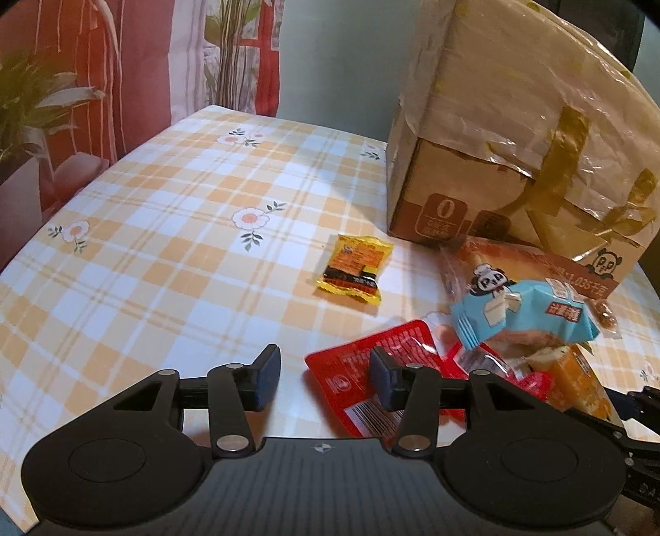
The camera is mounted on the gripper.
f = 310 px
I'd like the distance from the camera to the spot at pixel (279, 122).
About 420 mm

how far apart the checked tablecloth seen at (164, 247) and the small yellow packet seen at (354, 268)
About 142 mm

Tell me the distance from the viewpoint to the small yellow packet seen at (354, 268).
About 207 mm

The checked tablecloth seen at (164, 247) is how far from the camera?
About 213 mm

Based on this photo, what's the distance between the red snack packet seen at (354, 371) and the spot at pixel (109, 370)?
About 140 mm

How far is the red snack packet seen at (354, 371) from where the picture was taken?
About 158 mm

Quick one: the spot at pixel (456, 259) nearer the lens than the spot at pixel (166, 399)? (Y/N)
N

